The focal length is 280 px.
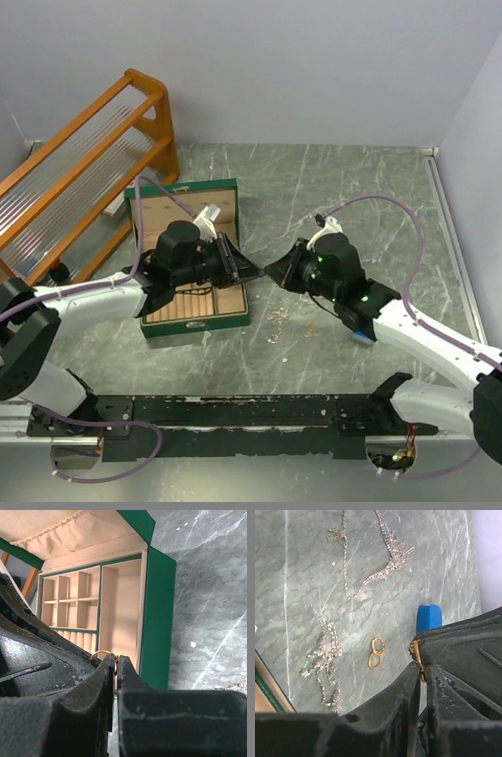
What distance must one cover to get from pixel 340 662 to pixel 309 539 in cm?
12.1

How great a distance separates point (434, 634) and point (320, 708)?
0.172 metres

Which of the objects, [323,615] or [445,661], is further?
[323,615]

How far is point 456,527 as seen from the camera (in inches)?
19.15

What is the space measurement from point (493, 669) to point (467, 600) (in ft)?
1.375

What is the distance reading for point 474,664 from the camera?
149 millimetres

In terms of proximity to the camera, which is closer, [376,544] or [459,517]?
[376,544]

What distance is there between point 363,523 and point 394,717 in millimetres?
276

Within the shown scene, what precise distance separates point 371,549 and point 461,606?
0.880 ft

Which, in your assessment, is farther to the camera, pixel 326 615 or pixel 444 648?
pixel 326 615

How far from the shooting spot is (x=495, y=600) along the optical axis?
64.8 cm

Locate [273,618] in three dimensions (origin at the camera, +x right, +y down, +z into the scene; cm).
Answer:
(-8.1, -1.2, 24.2)

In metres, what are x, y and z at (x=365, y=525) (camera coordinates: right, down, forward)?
(-0.014, -0.119, 0.313)

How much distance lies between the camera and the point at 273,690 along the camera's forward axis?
0.586ft

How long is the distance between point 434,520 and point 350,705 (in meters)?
0.303

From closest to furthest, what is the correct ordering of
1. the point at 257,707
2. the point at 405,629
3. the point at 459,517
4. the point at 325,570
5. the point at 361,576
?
the point at 257,707
the point at 325,570
the point at 361,576
the point at 405,629
the point at 459,517

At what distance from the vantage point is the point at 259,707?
0.617 ft

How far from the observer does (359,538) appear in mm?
307

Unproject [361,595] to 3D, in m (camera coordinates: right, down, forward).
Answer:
(-0.017, -0.042, 0.316)

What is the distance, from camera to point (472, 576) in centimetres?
56.2

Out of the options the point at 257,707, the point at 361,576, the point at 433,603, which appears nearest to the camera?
the point at 257,707

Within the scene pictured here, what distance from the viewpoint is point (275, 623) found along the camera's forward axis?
242 mm

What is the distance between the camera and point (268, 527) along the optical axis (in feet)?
0.769
